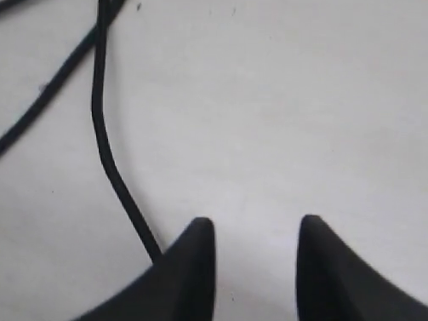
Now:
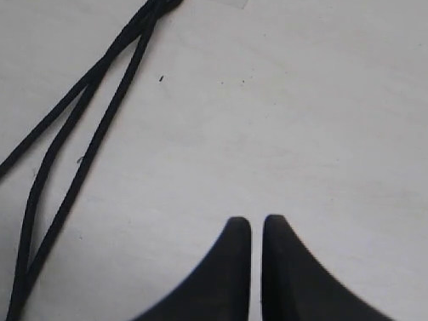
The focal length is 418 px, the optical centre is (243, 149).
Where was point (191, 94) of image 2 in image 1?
[174, 25]
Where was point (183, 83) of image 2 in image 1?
[164, 11]
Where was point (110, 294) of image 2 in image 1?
[82, 249]
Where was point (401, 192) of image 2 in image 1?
[410, 140]
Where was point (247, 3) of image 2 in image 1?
out of view
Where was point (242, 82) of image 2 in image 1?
[233, 11]
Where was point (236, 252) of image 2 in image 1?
on the gripper
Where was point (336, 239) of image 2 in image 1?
[336, 191]
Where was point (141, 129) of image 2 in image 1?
[116, 65]
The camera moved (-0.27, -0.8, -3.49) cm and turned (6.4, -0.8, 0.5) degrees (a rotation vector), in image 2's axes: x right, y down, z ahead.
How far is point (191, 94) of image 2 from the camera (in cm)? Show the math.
Match in image 1: (174, 25)
Lens distortion: small
Corrected for the turn = (174, 25) rotated by (-6.4, 0.8, -0.5) degrees = (181, 75)
Parallax in y = 75 - 94 = -19 px
Pixels from centre = 75 - 149 = -74 px
Depth = (focal length * move down - pixels from centre * move ahead) / parallax = (418 * (-0.8) - (-74) * (-3.49)) / (-19) = (-334.4 - 258.26) / (-19) = -592.66 / (-19) = 31.2 cm
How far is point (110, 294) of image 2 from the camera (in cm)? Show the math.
Match in image 1: (82, 249)
Lens distortion: small
Corrected for the turn = (82, 249) rotated by (-6.4, 0.8, -0.5) degrees = (84, 301)
Parallax in x = 84 - 110 = -26 px
Pixels from centre = 84 - 243 = -159 px
Depth = (focal length * move right - pixels from centre * move ahead) / parallax = (418 * (-0.27) - (-159) * (-3.49)) / (-26) = (-112.86 - 554.91) / (-26) = -667.77 / (-26) = 25.7 cm
